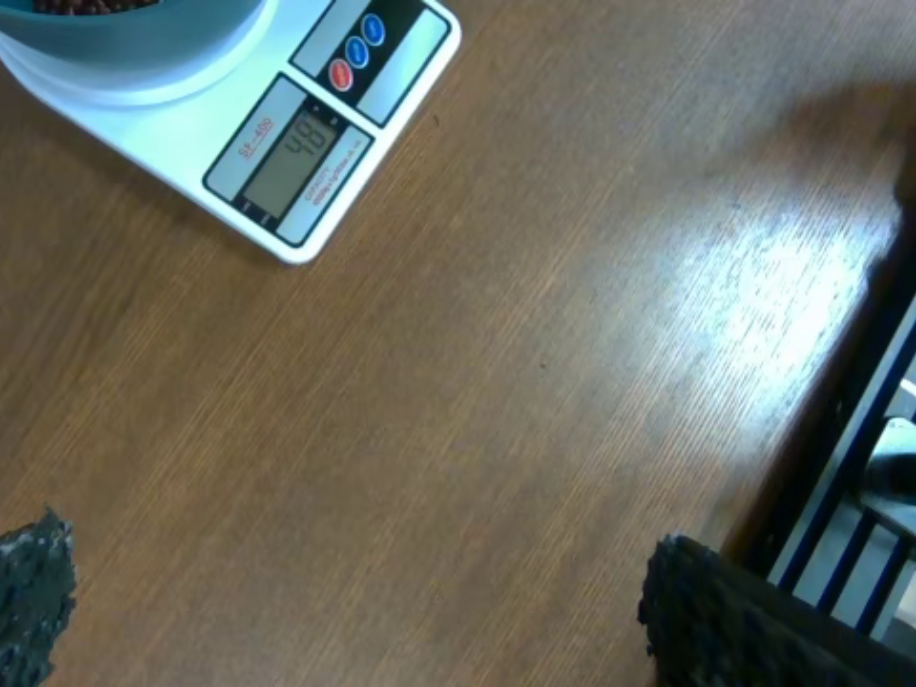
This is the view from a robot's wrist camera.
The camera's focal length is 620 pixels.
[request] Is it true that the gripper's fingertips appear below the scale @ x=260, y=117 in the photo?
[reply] yes
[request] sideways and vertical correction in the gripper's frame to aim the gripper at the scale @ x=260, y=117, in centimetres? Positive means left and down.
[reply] (5, -4)
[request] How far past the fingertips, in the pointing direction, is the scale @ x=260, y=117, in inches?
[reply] 10
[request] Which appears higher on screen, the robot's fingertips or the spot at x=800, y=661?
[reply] the robot's fingertips
